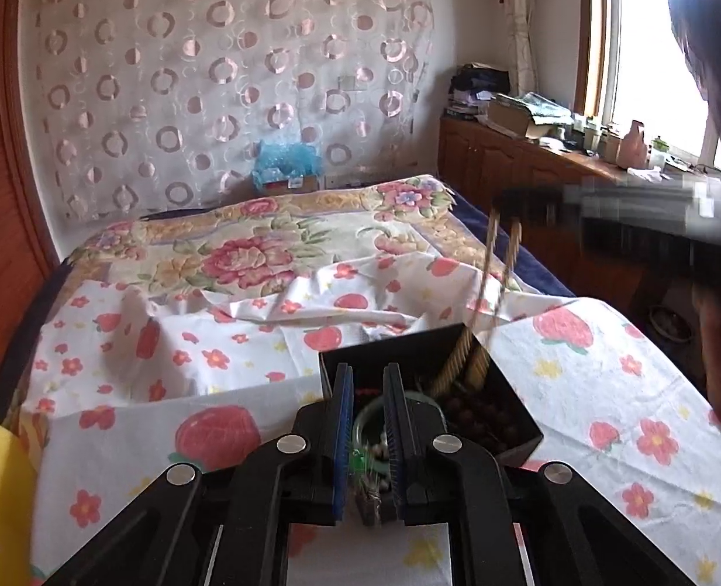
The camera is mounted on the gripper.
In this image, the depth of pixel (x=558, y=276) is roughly 1.469 metres.
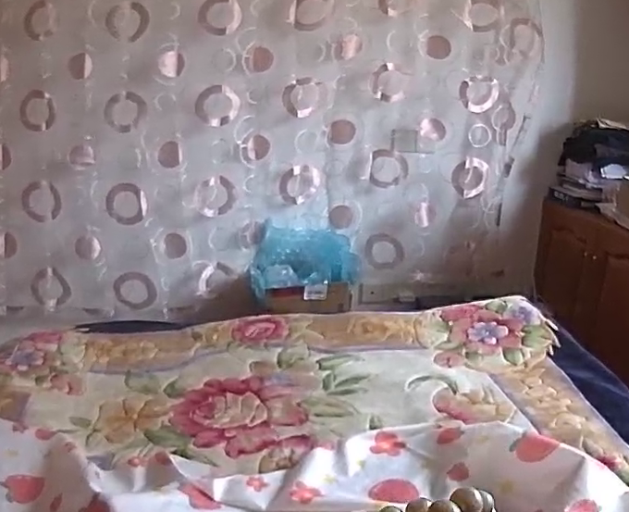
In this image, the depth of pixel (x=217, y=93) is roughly 1.902 metres.
